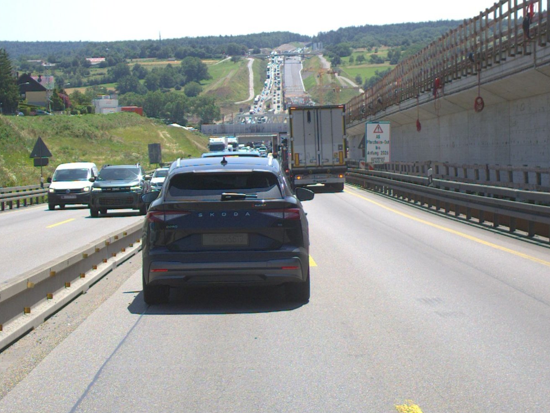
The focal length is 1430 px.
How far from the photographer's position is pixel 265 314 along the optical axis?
14.7 metres

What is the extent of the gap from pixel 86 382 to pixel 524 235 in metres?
19.9

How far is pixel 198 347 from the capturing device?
12.1 metres

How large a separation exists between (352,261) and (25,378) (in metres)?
12.2

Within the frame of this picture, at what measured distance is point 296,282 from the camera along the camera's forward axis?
47.7 ft

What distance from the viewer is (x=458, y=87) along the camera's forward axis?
2306 inches

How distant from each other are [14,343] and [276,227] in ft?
11.7

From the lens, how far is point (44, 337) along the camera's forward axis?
13.0 meters

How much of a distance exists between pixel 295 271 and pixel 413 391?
491 cm

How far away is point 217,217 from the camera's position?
14.5m

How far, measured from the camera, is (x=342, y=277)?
756 inches

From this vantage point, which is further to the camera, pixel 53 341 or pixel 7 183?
pixel 7 183

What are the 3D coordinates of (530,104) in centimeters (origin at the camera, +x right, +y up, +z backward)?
(854, 340, -4787)

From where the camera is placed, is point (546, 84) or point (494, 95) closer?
point (546, 84)

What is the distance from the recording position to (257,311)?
14.9 meters

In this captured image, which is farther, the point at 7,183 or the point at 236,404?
the point at 7,183

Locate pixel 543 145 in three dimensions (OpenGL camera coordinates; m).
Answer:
(8.59, 1.94, -45.74)

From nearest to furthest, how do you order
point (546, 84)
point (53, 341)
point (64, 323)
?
point (53, 341) → point (64, 323) → point (546, 84)

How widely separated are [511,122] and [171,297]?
126 feet

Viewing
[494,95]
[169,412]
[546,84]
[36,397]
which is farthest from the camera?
[494,95]

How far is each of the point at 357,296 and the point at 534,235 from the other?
1308cm

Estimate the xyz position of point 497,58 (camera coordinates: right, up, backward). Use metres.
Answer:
(7.39, 4.89, -47.57)

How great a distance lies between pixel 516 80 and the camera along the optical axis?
45.0m
